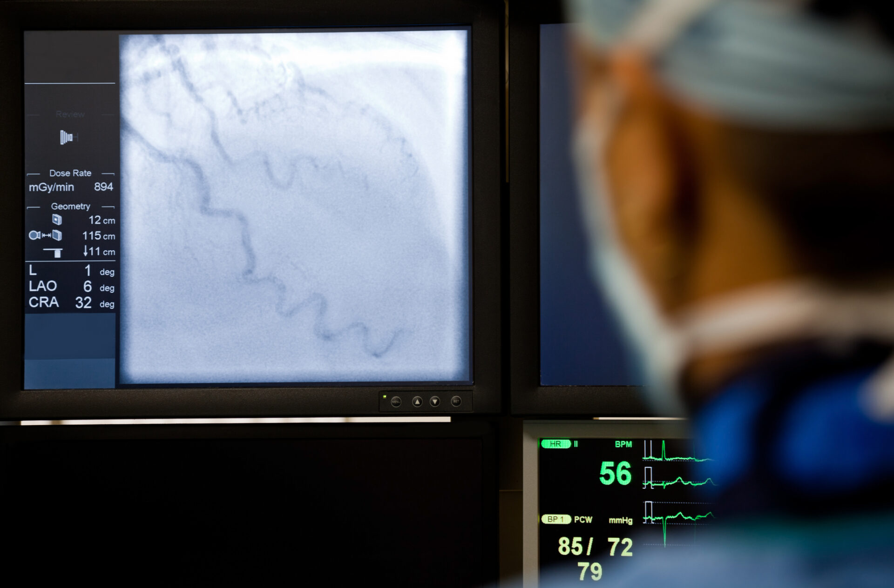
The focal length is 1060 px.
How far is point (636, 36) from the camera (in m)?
0.46
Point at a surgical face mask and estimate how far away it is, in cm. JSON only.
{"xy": [624, 271], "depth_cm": 47.7}
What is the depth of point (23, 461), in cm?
90.7
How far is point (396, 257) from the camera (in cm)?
90.7
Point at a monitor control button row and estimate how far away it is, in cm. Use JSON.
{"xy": [424, 401], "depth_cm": 89.9}
